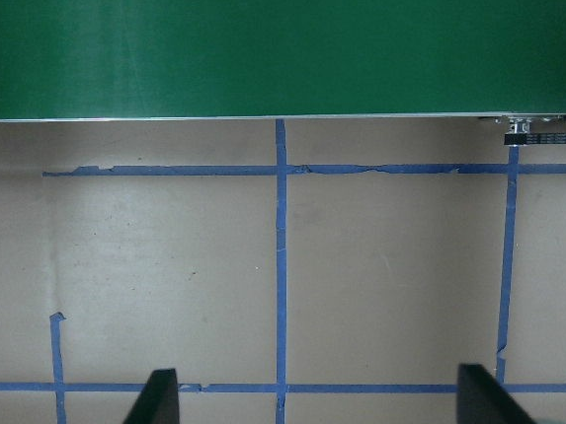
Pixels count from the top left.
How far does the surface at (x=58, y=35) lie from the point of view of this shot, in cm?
39.3 centimetres
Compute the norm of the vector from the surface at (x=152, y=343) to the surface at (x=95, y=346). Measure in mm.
64 millimetres
